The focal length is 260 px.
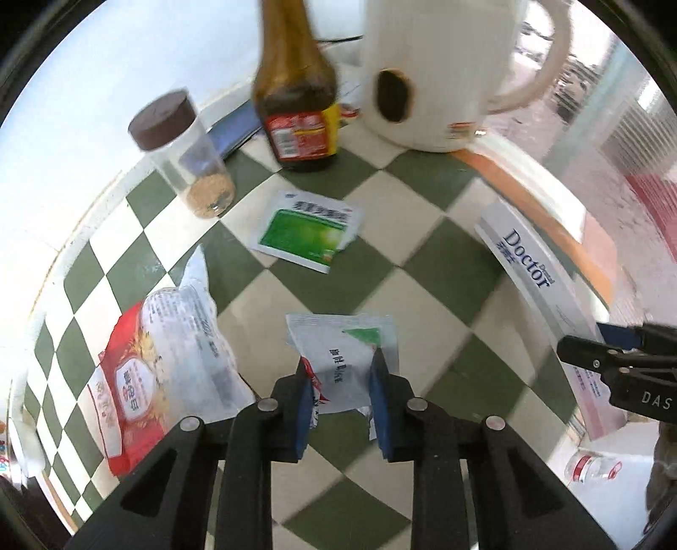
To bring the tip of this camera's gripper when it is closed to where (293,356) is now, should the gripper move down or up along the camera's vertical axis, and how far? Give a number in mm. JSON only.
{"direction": "down", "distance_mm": 28}

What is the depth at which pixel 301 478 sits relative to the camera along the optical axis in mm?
187

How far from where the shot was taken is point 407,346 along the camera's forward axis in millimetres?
225

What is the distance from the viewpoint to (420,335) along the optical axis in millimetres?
229

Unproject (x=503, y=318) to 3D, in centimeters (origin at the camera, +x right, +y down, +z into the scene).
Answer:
(16.9, 3.3, 22.9)

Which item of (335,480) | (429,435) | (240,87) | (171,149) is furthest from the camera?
(240,87)

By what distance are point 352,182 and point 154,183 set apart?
0.936ft

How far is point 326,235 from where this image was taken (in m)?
0.264

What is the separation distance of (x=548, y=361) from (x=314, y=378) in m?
0.264

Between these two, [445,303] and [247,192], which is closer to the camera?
[445,303]

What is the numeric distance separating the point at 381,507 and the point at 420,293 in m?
0.212

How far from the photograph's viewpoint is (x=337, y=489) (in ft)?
0.598

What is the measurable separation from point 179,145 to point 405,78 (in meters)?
0.231

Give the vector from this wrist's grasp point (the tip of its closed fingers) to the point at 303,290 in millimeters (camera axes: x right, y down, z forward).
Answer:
(-34, -32, 118)

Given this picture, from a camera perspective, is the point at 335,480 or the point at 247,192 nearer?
the point at 335,480

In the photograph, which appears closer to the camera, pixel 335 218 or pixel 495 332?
pixel 495 332

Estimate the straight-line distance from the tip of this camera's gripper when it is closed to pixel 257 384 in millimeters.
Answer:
127

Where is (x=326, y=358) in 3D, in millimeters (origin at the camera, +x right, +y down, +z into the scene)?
(-5, 30, 107)

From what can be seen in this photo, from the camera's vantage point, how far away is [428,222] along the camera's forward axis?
10.72 inches

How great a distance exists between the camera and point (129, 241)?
26.6 centimetres

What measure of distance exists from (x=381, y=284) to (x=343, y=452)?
0.161 meters

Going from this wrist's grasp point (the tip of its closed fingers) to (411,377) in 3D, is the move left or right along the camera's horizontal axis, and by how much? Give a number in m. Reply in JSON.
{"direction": "right", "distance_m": 0.064}

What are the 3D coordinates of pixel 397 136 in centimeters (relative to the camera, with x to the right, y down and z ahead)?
(7.2, -18.9, 28.2)

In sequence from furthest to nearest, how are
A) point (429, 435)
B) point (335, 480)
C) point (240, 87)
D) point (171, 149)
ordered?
point (240, 87), point (335, 480), point (171, 149), point (429, 435)

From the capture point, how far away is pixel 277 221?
27.1 cm

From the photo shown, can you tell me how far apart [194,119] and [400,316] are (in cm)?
25.1

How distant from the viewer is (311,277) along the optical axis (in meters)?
0.253
